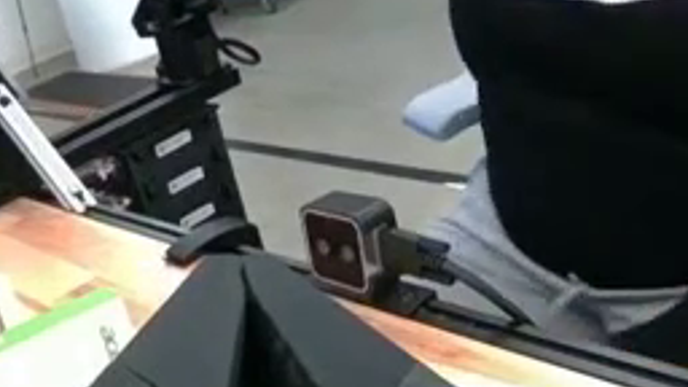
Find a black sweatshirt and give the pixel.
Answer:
(670,4)

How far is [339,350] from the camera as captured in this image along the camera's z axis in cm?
8.0

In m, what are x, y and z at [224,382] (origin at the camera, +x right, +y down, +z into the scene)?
(-0.010, 0.016, 0.072)

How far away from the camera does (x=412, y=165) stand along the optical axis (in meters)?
2.480

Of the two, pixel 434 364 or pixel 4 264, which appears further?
pixel 4 264

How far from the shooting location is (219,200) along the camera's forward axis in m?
0.927

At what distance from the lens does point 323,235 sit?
49.0 centimetres

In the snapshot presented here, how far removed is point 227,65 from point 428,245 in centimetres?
50.6

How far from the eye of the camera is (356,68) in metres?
3.376

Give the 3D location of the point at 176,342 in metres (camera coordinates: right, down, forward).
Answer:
(-0.016, 0.014, 0.080)

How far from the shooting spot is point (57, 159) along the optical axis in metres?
0.727

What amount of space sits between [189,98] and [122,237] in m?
0.275

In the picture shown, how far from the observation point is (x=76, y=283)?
59.3 cm

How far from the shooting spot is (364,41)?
370.3cm

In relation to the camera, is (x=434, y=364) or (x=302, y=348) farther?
(x=434, y=364)

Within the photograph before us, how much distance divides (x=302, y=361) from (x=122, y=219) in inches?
24.57

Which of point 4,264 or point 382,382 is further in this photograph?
point 4,264

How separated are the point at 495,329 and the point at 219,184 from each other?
0.522 metres
